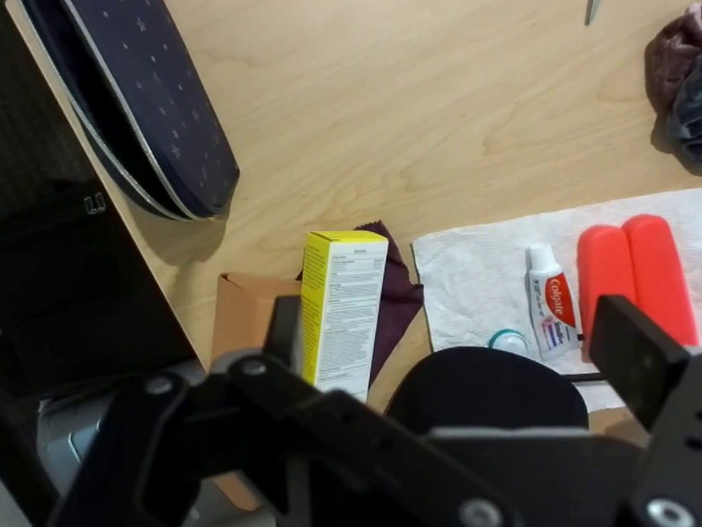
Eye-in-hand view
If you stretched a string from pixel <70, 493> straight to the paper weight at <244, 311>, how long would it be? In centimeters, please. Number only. 30.1
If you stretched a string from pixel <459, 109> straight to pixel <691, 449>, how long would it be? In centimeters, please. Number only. 34.9
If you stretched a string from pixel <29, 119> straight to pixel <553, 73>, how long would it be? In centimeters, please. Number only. 110.3
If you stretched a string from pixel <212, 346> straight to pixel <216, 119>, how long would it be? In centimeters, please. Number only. 17.6
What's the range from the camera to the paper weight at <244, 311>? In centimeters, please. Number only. 37.9
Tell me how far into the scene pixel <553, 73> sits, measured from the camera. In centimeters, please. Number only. 40.0
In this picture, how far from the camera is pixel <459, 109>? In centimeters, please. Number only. 40.1
